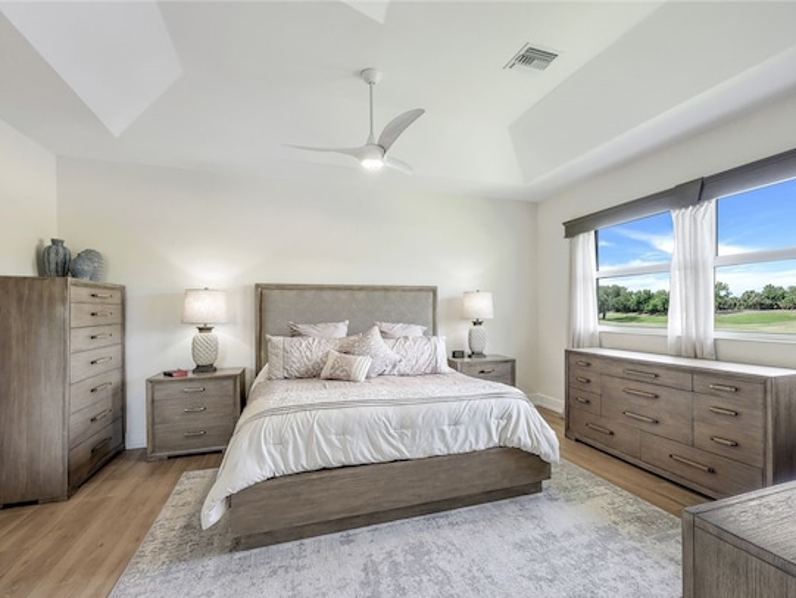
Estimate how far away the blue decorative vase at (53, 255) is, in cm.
311.3
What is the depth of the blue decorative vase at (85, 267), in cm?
323.4
